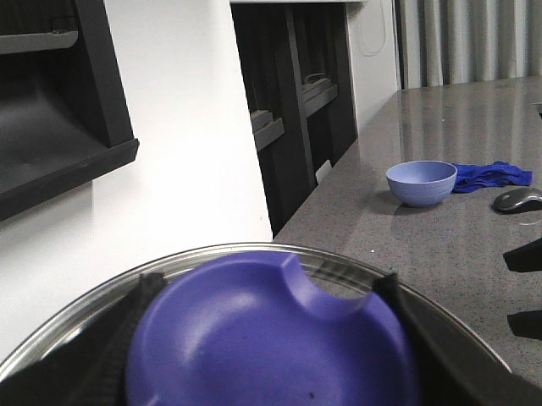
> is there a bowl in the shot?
Yes, there is.
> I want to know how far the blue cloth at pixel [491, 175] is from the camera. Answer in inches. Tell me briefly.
38.4 inches, roughly.
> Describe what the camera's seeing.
A tilted view of a grey surface with a light blue bowl, a crumpled blue cloth and a dark rounded object on it, a white panel and dark fixtures to the left, and a large shiny blue-purple object close up at the bottom.
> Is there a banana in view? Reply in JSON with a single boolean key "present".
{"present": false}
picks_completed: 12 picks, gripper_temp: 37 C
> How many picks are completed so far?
12 picks have been completed.
